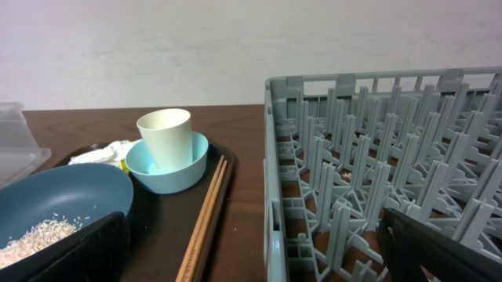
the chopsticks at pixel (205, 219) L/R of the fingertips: left
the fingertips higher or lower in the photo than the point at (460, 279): higher
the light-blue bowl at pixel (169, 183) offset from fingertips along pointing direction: 0.213m
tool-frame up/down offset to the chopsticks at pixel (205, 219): down by 0.146m
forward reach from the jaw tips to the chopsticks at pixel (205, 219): 0.169m
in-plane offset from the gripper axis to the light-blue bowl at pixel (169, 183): left by 0.108m / down by 0.124m
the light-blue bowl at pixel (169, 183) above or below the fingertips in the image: above
